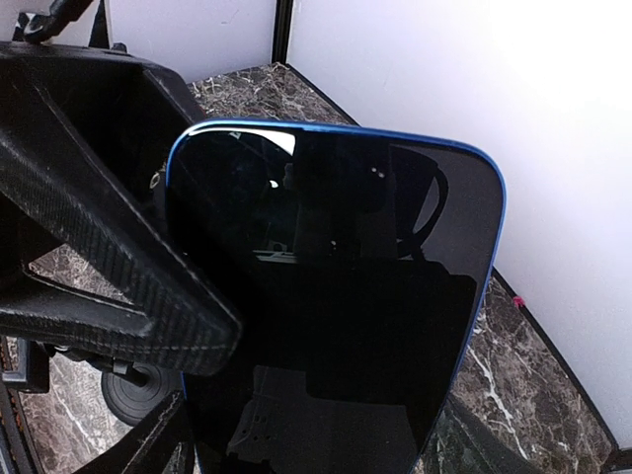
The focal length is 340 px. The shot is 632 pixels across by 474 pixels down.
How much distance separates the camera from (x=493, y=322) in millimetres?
453

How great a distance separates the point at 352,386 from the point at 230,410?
32 mm

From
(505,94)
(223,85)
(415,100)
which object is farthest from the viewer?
(223,85)

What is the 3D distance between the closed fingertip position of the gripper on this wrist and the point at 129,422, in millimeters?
341

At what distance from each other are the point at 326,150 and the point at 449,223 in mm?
28

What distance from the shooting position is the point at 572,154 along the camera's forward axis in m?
0.345

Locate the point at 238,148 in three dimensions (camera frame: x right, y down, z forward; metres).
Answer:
(-0.013, -0.017, 0.061)

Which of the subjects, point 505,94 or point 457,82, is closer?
point 505,94

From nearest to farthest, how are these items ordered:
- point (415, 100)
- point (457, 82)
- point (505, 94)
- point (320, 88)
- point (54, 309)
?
point (54, 309) → point (505, 94) → point (457, 82) → point (415, 100) → point (320, 88)

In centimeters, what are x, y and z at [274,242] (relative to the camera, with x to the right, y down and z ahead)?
(-0.6, 0.1, 6.5)

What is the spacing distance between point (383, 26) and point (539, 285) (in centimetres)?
52.2

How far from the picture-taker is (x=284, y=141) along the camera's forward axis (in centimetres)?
6.0

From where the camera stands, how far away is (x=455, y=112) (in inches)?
19.00

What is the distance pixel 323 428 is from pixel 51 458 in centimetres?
42.2

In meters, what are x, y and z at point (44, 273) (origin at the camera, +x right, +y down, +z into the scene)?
(-0.385, 0.052, 0.394)

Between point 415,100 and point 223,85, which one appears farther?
point 223,85

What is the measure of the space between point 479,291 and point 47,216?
9.0cm

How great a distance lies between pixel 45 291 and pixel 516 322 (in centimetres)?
57.3

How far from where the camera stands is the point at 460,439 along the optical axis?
6.6cm

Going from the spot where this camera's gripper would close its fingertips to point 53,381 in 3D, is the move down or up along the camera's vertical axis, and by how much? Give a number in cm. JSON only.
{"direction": "down", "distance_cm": 13.0}

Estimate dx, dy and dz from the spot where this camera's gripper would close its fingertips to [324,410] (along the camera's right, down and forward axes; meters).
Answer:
(0.004, -0.009, -0.017)

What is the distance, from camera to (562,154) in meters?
0.358

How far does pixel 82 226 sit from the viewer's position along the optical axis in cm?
5.1

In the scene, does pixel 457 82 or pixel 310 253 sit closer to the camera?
pixel 310 253

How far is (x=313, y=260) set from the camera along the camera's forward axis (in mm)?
66

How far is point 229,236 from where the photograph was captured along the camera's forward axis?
6.6 centimetres

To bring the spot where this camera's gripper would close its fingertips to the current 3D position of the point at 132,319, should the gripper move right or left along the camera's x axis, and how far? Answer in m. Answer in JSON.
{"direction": "left", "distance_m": 0.036}
